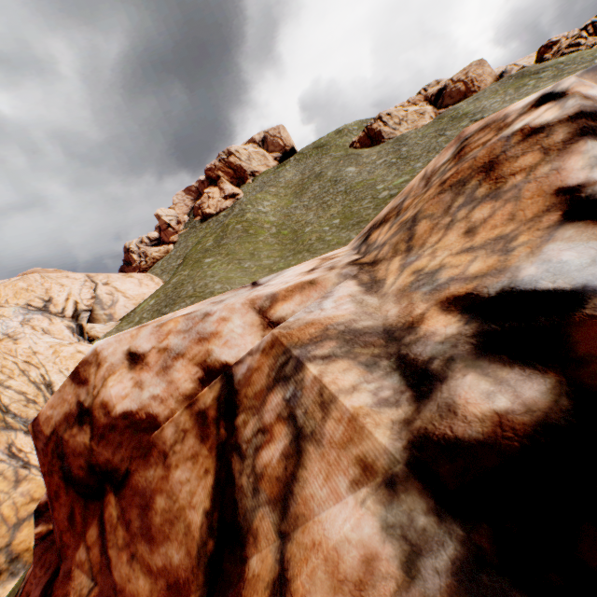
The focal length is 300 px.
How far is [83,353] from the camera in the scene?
2202cm

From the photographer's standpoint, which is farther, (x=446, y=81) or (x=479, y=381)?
(x=446, y=81)

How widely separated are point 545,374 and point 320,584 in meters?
1.89

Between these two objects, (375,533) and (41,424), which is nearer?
(375,533)

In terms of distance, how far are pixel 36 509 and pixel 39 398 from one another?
40.5 ft

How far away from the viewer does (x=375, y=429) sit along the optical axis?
2.08m

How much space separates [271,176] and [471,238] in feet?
247

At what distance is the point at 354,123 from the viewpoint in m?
78.3

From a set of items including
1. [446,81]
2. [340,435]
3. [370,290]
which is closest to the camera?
[340,435]

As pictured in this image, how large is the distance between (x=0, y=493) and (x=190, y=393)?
43.7 feet

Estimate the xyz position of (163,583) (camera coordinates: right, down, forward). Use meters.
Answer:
(-1.44, 3.04, 3.18)

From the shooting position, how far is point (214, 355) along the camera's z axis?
420 centimetres

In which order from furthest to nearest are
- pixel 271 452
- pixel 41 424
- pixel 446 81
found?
1. pixel 446 81
2. pixel 41 424
3. pixel 271 452

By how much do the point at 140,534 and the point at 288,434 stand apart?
2585 mm

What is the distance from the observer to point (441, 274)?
9.39ft

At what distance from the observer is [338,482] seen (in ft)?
7.06

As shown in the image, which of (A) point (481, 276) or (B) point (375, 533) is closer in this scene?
(B) point (375, 533)

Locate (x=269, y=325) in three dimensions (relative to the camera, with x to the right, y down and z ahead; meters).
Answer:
(-0.41, 0.37, 4.17)

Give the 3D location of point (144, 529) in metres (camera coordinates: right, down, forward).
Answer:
(-1.82, 2.72, 3.52)

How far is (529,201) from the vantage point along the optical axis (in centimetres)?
262

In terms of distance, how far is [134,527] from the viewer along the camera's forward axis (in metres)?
3.62

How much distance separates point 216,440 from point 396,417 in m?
2.05

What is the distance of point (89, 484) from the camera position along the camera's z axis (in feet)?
14.3
